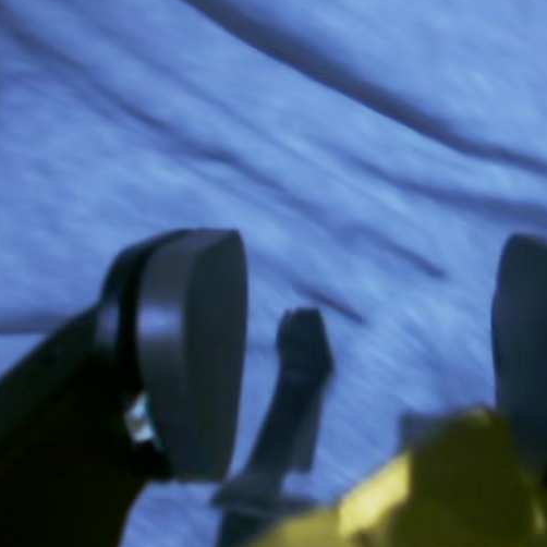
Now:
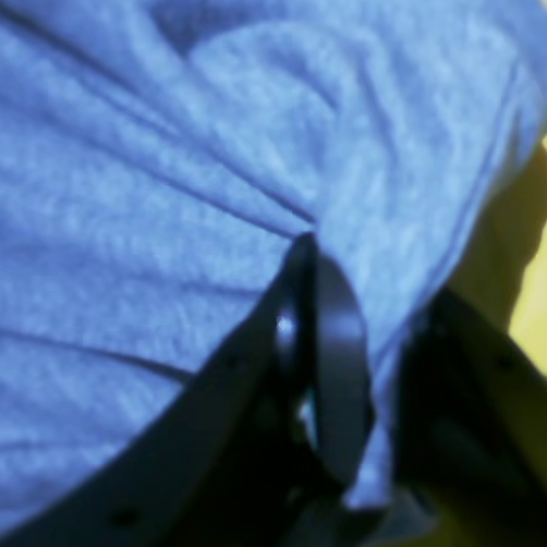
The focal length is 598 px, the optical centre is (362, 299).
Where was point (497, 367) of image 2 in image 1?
on the gripper
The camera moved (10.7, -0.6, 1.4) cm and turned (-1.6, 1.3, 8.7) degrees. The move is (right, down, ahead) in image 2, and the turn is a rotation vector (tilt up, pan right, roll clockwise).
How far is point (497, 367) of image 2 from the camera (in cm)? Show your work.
Match in image 1: it moves with the camera, so can't triangulate
Depth ~ 8.3 cm
